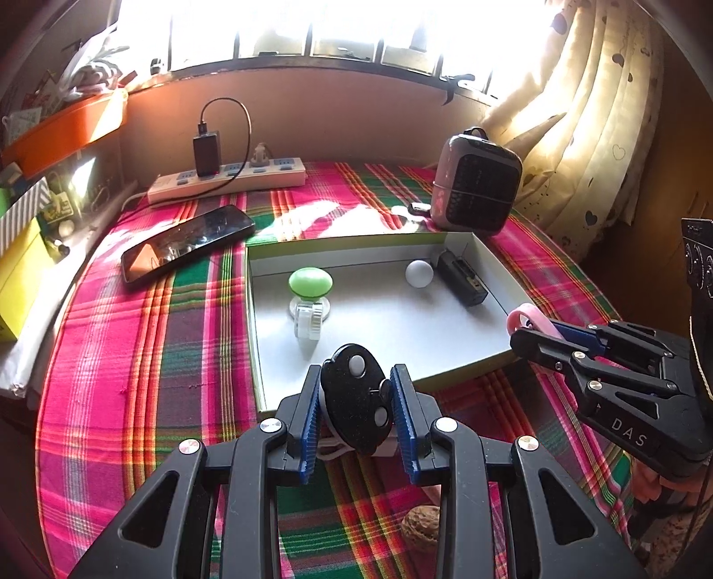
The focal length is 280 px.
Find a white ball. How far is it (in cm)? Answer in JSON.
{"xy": [419, 272], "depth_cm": 24.7}
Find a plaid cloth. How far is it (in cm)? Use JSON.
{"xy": [149, 369], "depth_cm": 16.1}
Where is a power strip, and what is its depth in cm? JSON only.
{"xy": [283, 173], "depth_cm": 36.6}
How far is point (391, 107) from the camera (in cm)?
45.3
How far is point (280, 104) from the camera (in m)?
0.41
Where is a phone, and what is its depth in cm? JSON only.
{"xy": [172, 248], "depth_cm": 23.9}
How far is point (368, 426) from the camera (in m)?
0.10
